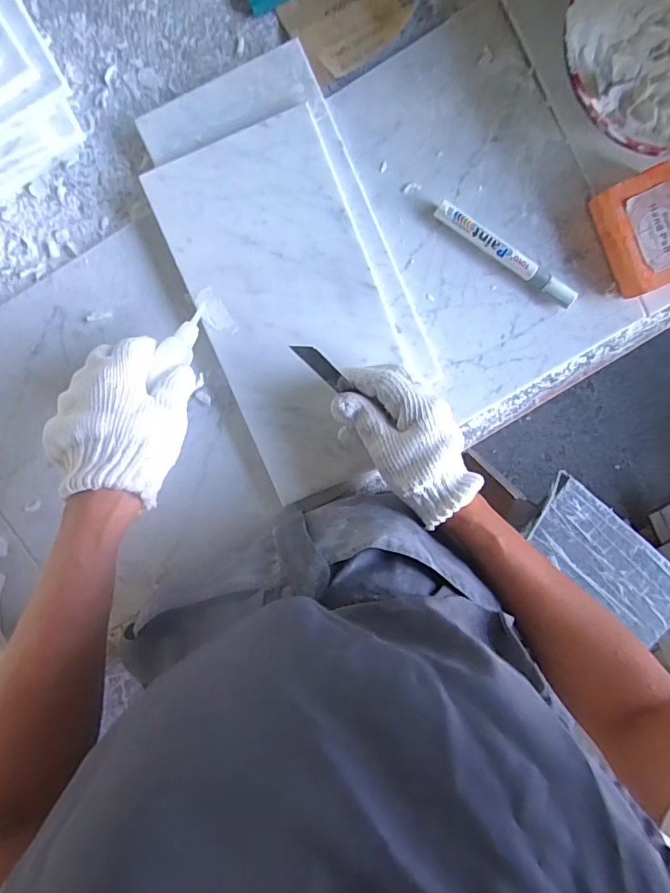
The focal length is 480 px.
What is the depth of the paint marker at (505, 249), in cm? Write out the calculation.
Edges: (436, 206), (573, 303)
Real size across the view ~ 14.8 cm
Size in the image = sqrt((573 - 436)**2 + (303 - 206)**2) = 168 px
Distance = focal length * real size / size in the image = 480 * 14.8 / 168 = 42.3 cm
